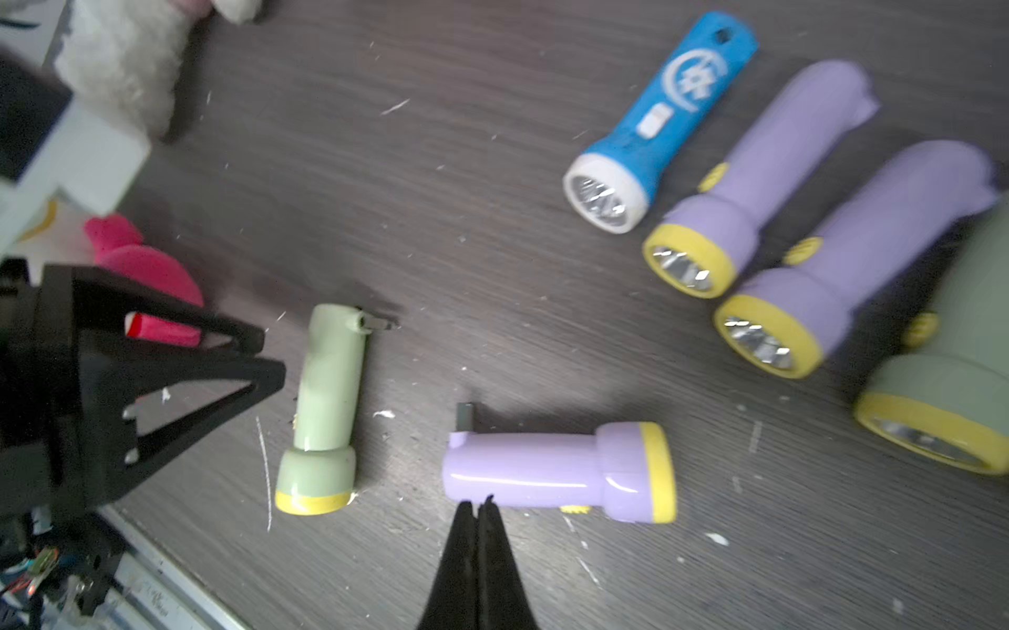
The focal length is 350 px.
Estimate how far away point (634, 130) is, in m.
0.187
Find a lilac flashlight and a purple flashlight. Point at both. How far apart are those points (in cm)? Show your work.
Lilac flashlight: at (611, 469), depth: about 17.4 cm
Purple flashlight: at (783, 322), depth: about 15.9 cm
Gap across the image: about 9.9 cm
Depth gap = 17.4 - 15.9 = 1.5 cm
Distance = sqrt(gap across the image^2 + depth gap^2) = sqrt(9.9^2 + 1.5^2) = 10.0 cm
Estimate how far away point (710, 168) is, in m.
0.215
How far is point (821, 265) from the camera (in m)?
0.163
